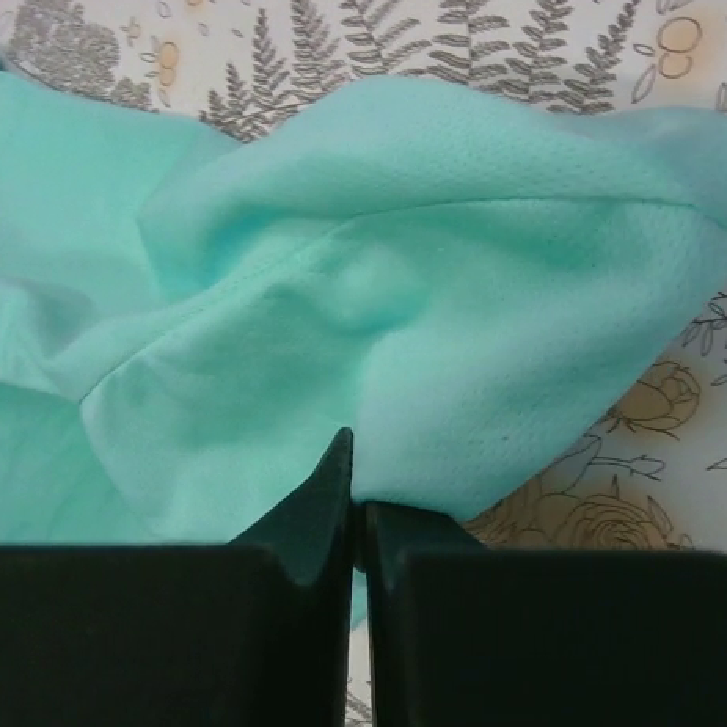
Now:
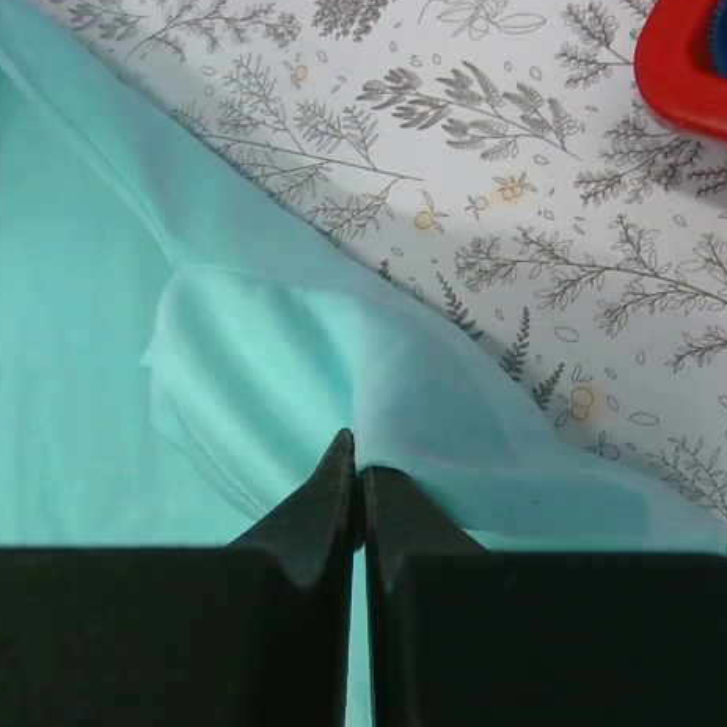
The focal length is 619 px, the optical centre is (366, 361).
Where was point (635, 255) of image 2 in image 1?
out of view
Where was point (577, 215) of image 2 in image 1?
out of view
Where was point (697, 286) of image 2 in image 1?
out of view
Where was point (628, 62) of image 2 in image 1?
out of view
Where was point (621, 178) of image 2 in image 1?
out of view
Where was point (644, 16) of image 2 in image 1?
out of view
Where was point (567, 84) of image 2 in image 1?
out of view
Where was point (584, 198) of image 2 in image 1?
out of view
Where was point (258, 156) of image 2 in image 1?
out of view
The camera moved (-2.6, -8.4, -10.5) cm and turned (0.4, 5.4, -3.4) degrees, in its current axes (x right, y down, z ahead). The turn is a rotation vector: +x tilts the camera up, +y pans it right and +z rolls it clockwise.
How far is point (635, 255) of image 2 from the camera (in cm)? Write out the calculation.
Same point in image 1: out of view, so can't triangulate
Depth by eye ≈ 24.2 cm
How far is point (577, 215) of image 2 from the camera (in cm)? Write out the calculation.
Same point in image 1: out of view, so can't triangulate
Depth by eye ≈ 25.2 cm
